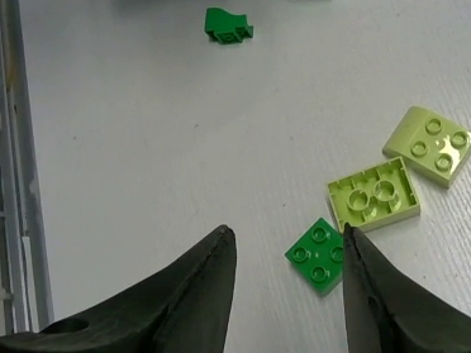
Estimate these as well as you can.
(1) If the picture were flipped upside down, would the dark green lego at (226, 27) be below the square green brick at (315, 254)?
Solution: Yes
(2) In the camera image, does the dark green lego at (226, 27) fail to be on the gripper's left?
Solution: No
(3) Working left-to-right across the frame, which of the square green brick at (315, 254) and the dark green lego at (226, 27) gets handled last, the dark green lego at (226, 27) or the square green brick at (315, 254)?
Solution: The square green brick
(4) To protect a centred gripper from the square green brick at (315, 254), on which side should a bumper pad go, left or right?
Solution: Right
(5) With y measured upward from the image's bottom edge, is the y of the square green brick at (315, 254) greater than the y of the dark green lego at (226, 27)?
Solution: No
